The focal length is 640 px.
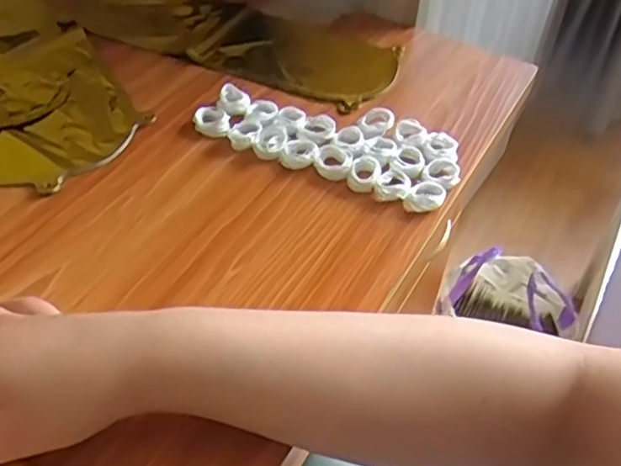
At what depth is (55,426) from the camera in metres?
0.314

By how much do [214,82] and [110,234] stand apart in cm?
19.5

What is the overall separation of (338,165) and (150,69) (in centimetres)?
21.9

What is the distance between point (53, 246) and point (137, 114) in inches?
6.19

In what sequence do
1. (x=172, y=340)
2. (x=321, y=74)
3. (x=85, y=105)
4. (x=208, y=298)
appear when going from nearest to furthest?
(x=172, y=340) → (x=208, y=298) → (x=85, y=105) → (x=321, y=74)

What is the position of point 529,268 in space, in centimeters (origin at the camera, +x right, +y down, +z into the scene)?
(39.5, 6.4, 116.0)

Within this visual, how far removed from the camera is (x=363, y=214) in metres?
0.478

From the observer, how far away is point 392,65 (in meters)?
0.623

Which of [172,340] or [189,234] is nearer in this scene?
[172,340]

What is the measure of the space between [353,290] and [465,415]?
0.140 m

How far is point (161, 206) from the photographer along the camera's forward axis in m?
0.475

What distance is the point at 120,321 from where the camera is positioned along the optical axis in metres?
0.328

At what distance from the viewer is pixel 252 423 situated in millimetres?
326

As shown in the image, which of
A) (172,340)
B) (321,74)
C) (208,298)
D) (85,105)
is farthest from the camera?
(321,74)

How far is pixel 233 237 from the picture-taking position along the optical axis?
1.515 feet

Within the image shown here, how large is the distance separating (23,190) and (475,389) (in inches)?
13.76

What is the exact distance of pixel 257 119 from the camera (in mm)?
540

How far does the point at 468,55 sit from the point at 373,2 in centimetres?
14.0

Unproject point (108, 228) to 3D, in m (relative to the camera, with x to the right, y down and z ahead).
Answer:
(-0.141, -0.003, 0.452)

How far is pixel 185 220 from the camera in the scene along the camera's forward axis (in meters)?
0.467

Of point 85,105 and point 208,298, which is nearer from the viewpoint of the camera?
point 208,298

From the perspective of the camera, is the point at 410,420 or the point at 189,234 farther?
the point at 189,234

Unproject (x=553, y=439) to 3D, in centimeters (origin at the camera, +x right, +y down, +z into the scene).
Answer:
(13.0, 11.0, 34.4)
